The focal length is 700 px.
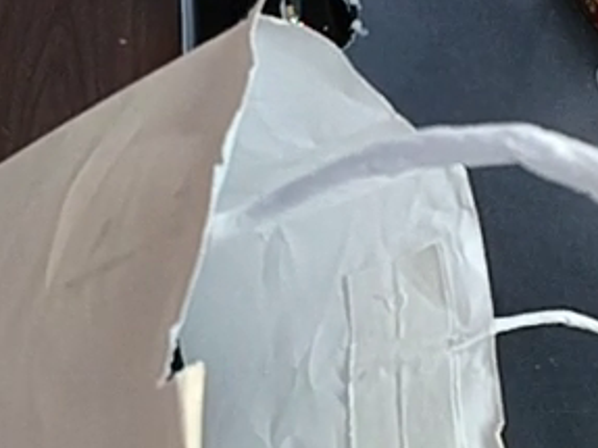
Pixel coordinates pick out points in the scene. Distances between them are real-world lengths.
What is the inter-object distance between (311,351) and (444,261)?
57 mm

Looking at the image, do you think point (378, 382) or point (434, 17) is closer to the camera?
point (378, 382)

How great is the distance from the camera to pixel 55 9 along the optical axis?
1.599 feet

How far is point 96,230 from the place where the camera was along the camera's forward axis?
139 mm

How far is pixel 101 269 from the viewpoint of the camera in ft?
0.434

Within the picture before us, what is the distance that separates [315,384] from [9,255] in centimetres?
12.0

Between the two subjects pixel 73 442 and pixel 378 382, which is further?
pixel 378 382

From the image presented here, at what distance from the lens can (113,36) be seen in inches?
19.42

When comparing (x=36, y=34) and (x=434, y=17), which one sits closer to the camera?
(x=36, y=34)

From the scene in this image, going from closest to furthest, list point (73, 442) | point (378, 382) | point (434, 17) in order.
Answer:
point (73, 442) < point (378, 382) < point (434, 17)

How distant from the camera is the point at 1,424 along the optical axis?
0.465 feet

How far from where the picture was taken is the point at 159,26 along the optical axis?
0.512 meters

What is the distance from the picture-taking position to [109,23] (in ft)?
1.630

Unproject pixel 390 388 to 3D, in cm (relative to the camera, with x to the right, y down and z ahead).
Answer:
(3.3, 5.8, 24.3)

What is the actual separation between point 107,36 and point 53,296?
0.392 metres

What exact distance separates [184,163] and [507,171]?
47.4 centimetres

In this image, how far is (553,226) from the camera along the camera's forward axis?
55.5 cm

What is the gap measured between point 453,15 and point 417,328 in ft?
1.524

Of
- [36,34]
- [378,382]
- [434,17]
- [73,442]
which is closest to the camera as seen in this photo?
[73,442]

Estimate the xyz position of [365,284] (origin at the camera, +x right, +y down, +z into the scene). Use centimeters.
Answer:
(2.4, 2.1, 24.6)

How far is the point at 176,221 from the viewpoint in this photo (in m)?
0.123

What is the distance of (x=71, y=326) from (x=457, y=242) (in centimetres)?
15.6

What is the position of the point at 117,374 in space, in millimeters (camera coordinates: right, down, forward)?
(-31, 26, 118)
